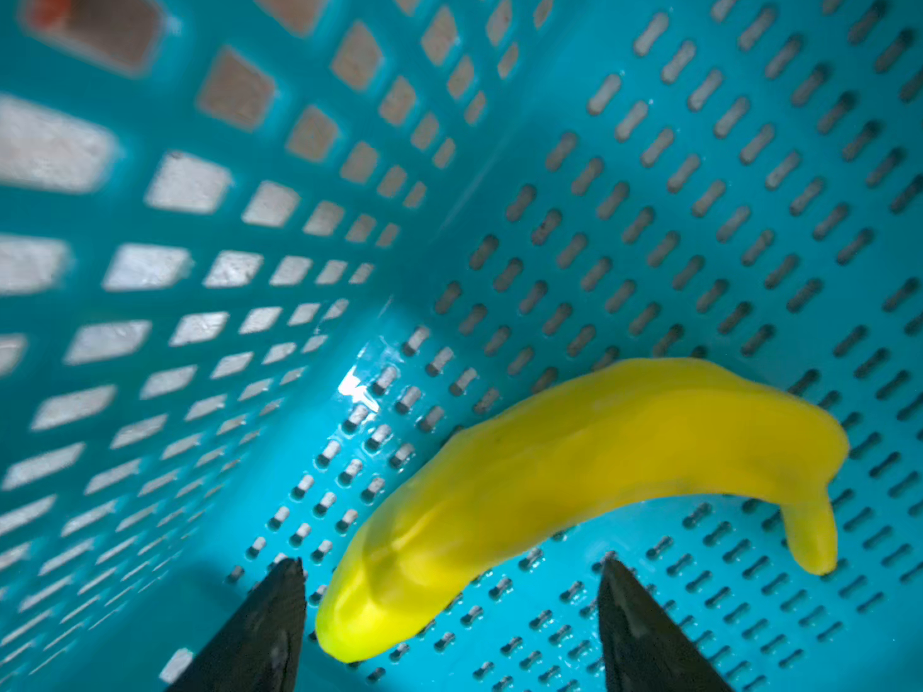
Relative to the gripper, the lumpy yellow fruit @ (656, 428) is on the right.
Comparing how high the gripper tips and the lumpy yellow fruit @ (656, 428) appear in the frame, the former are lower.
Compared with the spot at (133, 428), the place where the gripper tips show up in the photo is lower.
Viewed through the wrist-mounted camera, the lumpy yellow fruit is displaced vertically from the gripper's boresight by 1 in up.
